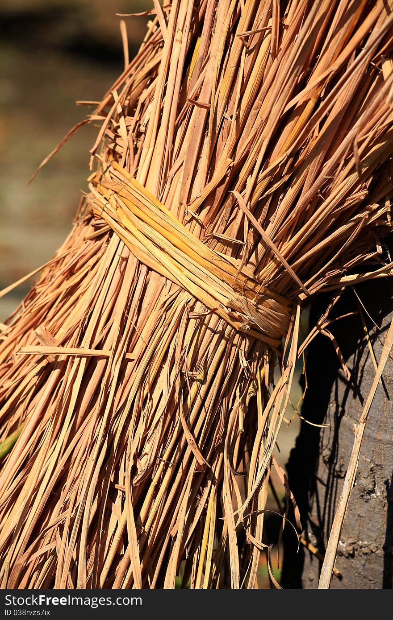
How long is the woven straw tie at <187, 258> please in cm? Roughly is fine. Tell me briefly.
It's 13 centimetres long.
What's the range from the camera to the woven straw tie at <187, 258> in cm? Roughly is fine. Tell me briefly.
Somewhere near 37 centimetres.
